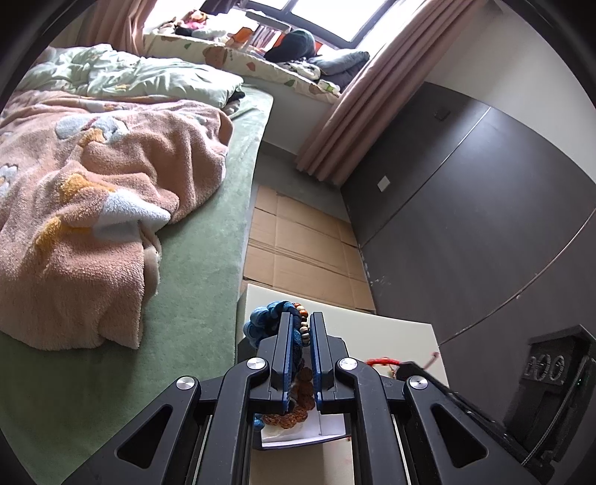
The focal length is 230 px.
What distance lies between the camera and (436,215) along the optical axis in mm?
918

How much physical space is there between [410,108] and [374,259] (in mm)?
1116

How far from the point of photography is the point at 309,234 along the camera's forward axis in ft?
4.06

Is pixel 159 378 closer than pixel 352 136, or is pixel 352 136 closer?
pixel 159 378

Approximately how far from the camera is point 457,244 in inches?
30.90

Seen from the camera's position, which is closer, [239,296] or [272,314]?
[272,314]

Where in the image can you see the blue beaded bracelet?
(266,317)

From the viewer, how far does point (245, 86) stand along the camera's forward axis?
3.456 ft

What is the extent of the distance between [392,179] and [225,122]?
1117 millimetres

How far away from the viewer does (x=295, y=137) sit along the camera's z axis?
151.6 cm

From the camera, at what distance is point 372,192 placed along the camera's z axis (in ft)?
4.67

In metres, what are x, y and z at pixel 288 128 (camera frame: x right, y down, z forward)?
(-0.081, -0.938, 1.456)

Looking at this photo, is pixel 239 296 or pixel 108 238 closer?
pixel 108 238

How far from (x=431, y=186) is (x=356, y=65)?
1.17 metres

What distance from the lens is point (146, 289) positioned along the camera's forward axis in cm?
18.2

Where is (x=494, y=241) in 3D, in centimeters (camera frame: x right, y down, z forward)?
(72.7, -6.8, 62.6)

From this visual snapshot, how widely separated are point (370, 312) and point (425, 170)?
2.656 feet

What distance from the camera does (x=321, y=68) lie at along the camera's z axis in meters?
1.26
